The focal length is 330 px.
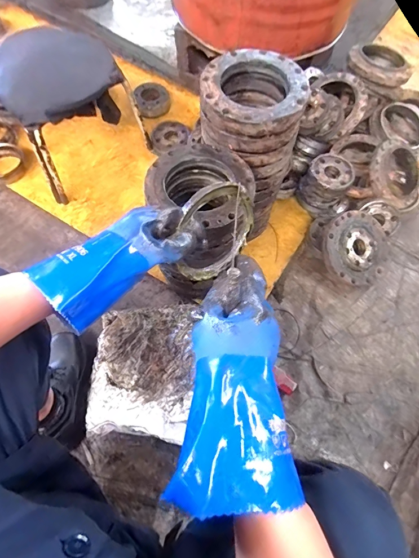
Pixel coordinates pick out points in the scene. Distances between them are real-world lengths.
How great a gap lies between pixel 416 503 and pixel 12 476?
792mm

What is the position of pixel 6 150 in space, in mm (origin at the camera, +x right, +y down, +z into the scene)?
(-629, -397, 1035)

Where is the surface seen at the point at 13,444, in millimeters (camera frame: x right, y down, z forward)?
(-243, 207, 406)

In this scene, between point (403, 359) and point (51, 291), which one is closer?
point (51, 291)

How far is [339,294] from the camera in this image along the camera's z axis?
0.88 metres

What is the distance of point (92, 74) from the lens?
78.4 centimetres

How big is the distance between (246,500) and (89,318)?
25.5cm

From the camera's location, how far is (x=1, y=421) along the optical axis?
0.40 metres

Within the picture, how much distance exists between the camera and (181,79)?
3.827 ft

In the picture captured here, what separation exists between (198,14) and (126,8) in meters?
0.61

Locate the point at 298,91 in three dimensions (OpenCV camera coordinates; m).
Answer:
(0.163, -0.345, 0.603)

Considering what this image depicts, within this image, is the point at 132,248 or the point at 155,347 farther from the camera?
the point at 155,347

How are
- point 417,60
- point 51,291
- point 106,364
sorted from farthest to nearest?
point 417,60 > point 106,364 > point 51,291

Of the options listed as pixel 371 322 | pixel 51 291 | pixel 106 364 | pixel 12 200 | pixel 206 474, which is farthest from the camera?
pixel 12 200

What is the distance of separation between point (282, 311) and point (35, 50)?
87.2cm

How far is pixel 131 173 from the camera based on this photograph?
1.04 m

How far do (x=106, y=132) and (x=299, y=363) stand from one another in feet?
3.11

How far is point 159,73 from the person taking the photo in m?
1.20

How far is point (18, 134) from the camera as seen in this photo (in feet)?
3.57

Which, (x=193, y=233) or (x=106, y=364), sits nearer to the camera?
(x=193, y=233)

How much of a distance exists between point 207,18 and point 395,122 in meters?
0.69

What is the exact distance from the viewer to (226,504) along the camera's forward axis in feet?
0.79

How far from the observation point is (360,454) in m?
0.71
